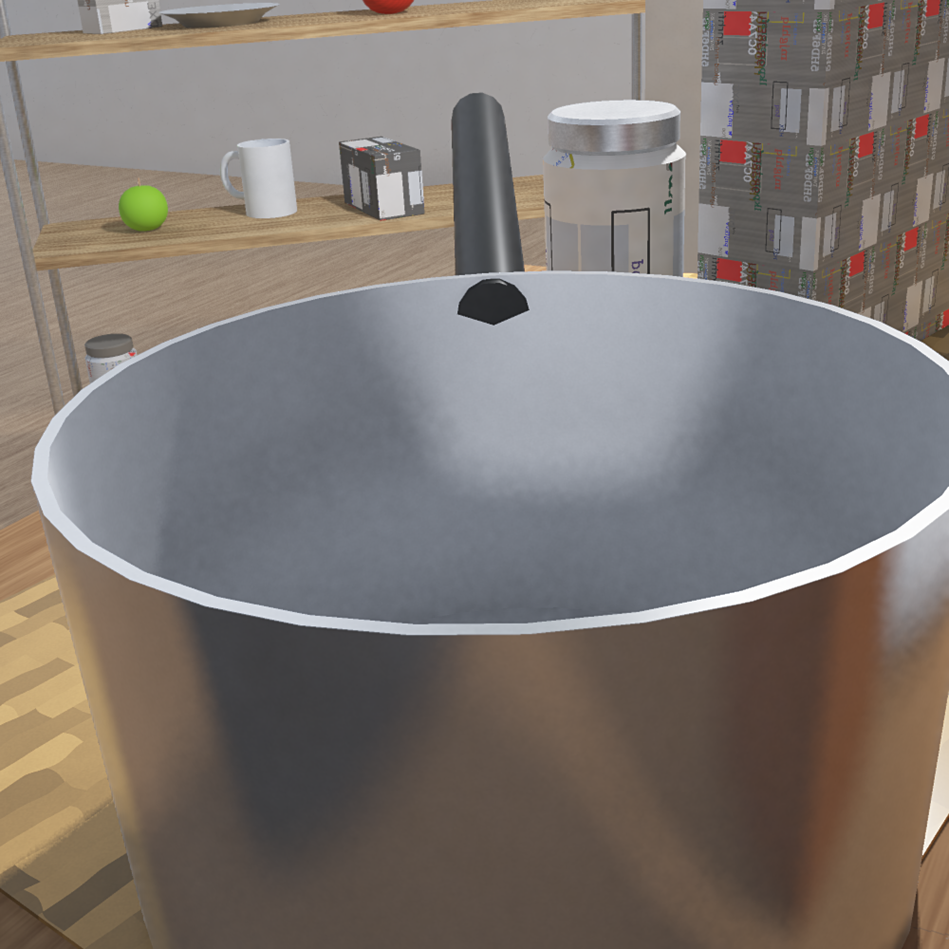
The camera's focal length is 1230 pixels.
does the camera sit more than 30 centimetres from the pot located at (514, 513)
yep
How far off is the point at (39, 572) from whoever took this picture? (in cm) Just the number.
45.5
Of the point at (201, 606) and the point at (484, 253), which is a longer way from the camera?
point at (484, 253)
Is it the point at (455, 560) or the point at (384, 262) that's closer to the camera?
point at (455, 560)
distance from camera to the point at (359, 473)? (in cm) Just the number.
37.2
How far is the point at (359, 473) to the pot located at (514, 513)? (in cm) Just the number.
5.2
